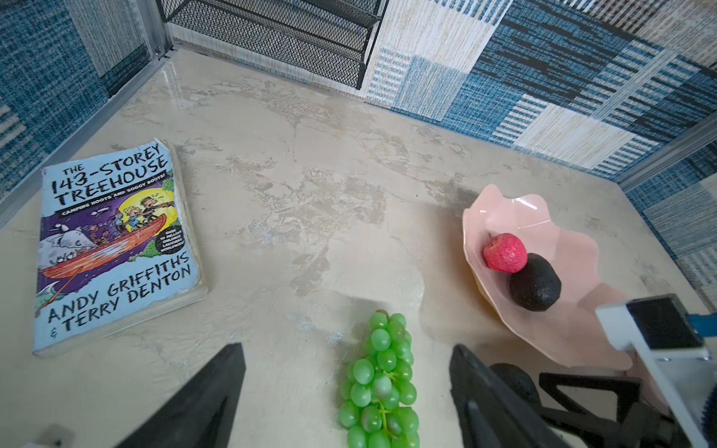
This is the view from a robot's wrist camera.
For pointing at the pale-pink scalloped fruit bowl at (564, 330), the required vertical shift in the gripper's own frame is down.
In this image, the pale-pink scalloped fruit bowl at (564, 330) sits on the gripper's right.
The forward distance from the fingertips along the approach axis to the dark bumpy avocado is 0.196 m.
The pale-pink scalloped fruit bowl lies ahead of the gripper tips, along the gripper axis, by 0.174 m.
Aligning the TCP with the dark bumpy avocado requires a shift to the right.
